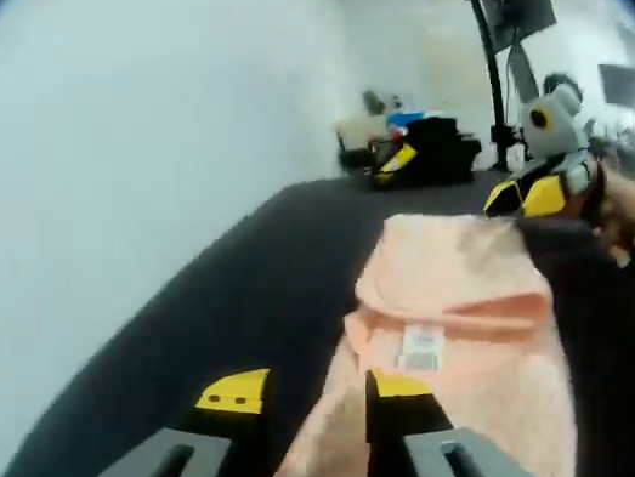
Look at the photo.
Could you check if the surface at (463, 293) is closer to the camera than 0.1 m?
No.
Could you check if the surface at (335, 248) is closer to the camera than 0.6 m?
Yes.
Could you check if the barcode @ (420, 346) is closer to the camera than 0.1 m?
No.
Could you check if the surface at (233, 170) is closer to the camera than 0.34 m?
No.
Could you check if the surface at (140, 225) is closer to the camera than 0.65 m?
Yes.
